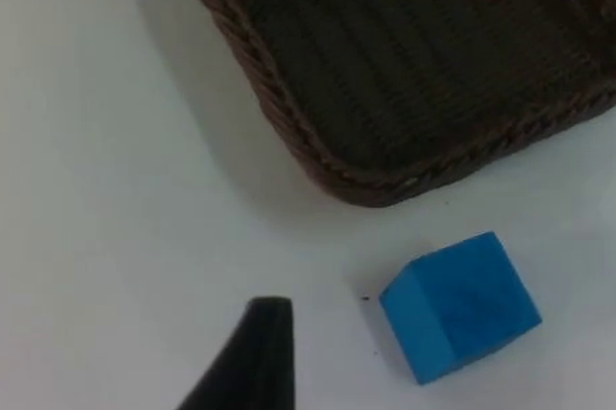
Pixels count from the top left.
width of the blue cube = 6.7 cm
